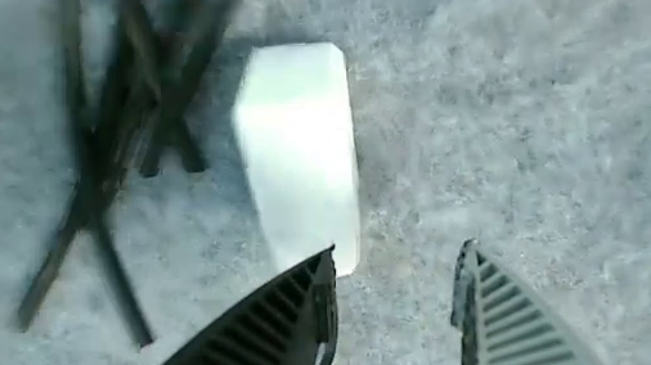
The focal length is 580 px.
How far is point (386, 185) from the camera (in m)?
0.18
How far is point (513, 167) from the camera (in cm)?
18.1
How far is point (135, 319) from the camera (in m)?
0.20
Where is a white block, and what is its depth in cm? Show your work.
Location: (296, 151)
Edges: (244, 167), (355, 155)
Size in pixels = sqrt((355 - 244)**2 + (167 - 155)**2) = 112 px
True size ~ 3.0 cm
Distance from the camera = focal length * true size / size in pixels = 580 * 3.0 / 112 = 15.5 cm
